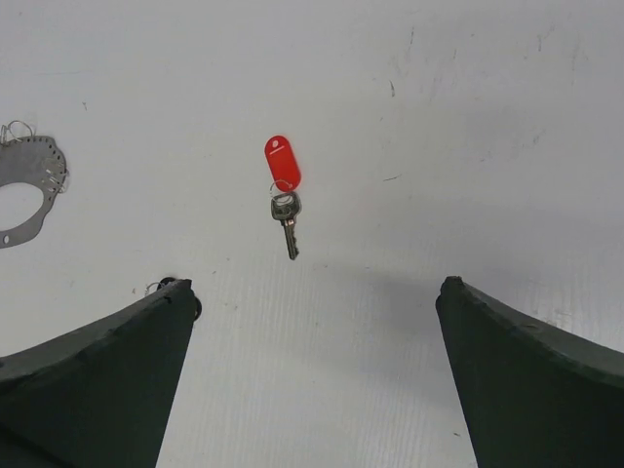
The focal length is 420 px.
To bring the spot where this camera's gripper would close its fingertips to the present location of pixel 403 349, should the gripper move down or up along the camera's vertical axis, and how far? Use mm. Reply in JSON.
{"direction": "down", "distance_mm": 59}

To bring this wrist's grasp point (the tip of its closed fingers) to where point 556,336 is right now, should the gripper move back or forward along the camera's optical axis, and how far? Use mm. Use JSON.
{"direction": "back", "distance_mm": 58}

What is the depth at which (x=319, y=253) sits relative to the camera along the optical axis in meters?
0.316

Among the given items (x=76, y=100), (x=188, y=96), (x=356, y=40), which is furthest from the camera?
(x=76, y=100)

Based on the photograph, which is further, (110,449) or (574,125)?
(574,125)

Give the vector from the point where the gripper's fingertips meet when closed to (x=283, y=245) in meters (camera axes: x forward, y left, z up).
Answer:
(0.179, 0.024, 0.010)

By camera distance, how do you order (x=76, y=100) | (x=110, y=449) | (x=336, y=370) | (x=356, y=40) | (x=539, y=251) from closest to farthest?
(x=110, y=449) → (x=539, y=251) → (x=336, y=370) → (x=356, y=40) → (x=76, y=100)

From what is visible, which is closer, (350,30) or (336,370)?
(336,370)

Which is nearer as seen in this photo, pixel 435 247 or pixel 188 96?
pixel 435 247

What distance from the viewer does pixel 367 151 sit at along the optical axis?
0.313 m

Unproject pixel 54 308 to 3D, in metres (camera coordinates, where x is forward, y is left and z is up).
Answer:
(0.412, 0.252, -0.073)

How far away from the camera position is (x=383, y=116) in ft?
1.024

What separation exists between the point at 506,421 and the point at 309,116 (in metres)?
0.281

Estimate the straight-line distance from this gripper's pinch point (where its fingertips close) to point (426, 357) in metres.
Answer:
0.161

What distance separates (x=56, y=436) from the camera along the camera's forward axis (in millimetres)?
72

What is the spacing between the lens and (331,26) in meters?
0.340

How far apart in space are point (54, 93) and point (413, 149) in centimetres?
39.7

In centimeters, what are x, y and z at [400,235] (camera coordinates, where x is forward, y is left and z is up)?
(29.5, -6.2, -0.1)

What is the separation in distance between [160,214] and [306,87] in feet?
0.557

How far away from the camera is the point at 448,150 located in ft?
0.954

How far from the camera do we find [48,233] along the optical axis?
1.411 feet

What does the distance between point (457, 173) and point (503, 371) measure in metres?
0.211

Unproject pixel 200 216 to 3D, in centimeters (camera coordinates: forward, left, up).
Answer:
(36.2, 9.5, 1.5)

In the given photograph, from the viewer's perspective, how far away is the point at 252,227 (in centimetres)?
34.1

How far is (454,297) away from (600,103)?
21.2 cm

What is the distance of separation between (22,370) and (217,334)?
0.904ft

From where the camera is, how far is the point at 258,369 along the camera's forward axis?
1.054ft
